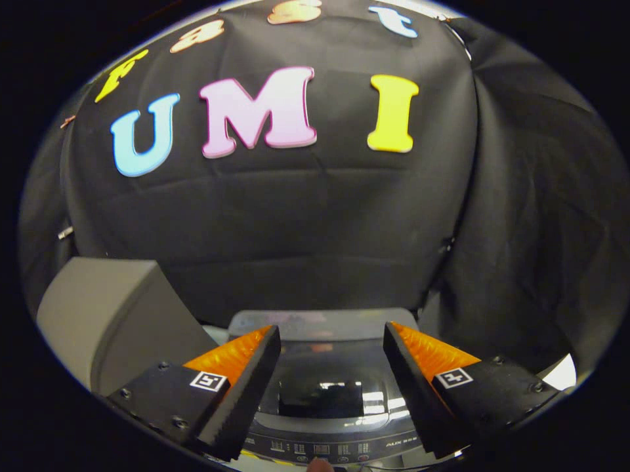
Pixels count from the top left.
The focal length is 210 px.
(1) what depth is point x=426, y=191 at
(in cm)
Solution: 64.0 cm.
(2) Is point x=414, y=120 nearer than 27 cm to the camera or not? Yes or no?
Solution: No.
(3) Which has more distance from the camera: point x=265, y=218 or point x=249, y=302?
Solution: Point x=249, y=302.
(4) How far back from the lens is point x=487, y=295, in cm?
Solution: 56.0 cm.
